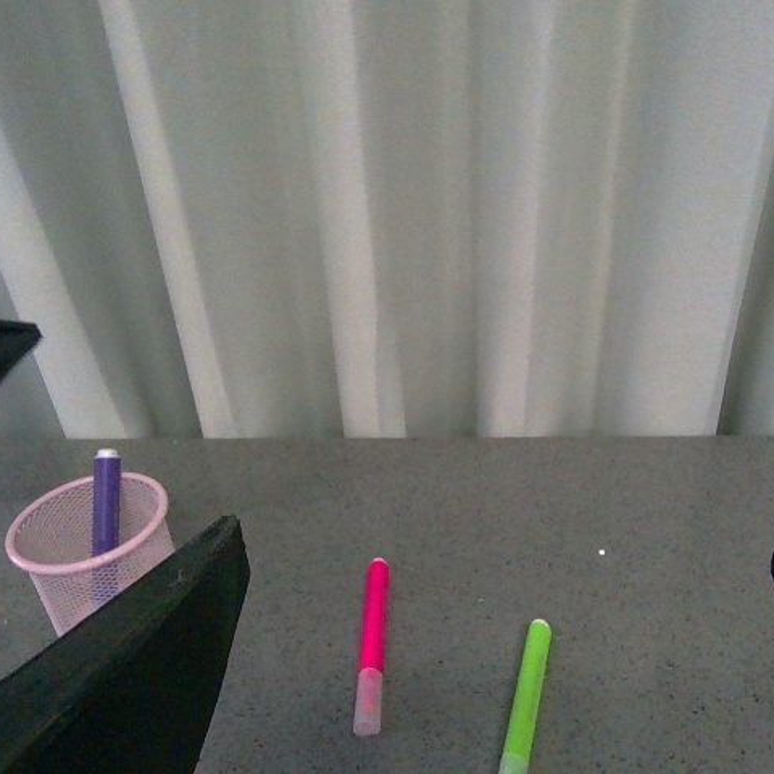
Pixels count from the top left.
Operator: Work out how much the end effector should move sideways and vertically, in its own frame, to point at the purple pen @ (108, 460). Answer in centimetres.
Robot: left: 23.3 cm, then down: 18.0 cm
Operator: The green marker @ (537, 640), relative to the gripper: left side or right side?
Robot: right
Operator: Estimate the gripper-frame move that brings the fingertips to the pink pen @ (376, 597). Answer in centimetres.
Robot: left: 5.8 cm, then down: 27.6 cm, then forward: 24.0 cm
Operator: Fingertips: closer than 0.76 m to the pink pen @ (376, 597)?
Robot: yes
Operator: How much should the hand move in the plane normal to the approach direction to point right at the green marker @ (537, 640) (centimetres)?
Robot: right: 5.0 cm, then down: 27.5 cm
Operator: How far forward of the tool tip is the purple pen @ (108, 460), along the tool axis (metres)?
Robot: about 0.268 m
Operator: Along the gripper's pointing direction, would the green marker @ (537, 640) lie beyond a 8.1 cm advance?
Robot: yes
